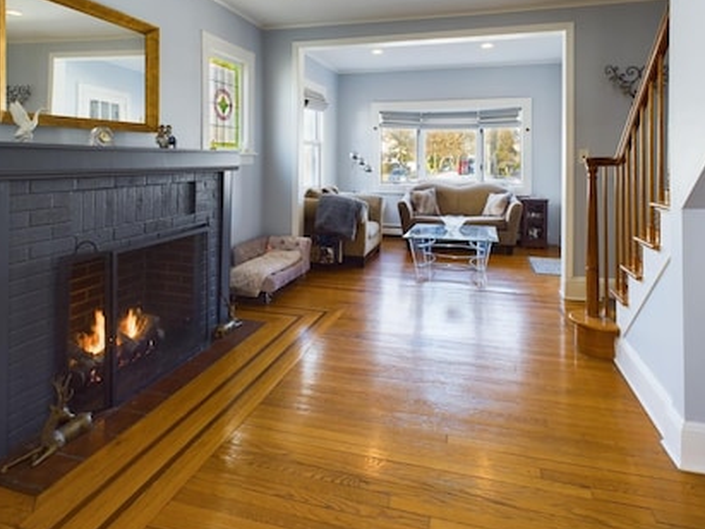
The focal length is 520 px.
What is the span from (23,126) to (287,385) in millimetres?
1717

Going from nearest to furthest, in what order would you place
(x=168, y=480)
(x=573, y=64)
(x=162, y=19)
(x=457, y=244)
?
(x=168, y=480), (x=162, y=19), (x=573, y=64), (x=457, y=244)

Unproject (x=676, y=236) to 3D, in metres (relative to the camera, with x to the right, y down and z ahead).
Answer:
(1.22, -0.11, 1.92)

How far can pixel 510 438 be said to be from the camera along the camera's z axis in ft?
7.07

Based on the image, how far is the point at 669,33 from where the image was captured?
7.00 ft

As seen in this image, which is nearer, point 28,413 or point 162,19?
point 28,413

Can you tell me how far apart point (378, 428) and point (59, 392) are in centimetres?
133

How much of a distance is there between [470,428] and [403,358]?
2.89 ft

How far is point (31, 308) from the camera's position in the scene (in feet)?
6.93

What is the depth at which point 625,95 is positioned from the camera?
4.28 meters

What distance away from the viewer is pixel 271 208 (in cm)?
539

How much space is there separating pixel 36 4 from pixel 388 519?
2.86m

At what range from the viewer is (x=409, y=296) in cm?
455

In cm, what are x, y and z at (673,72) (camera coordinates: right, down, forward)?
(129, -77, 204)

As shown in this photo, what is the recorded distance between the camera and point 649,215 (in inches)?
94.1

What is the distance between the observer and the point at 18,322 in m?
2.05

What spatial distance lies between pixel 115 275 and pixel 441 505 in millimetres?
1811

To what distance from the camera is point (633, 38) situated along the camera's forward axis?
4.21 meters

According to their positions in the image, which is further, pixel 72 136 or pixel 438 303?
pixel 438 303

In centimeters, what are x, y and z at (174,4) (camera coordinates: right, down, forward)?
(-129, -189, 380)

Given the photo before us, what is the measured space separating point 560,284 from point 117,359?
394 cm

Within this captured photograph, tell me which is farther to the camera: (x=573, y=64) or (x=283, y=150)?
(x=283, y=150)

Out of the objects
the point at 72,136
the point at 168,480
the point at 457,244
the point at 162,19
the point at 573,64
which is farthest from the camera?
the point at 457,244
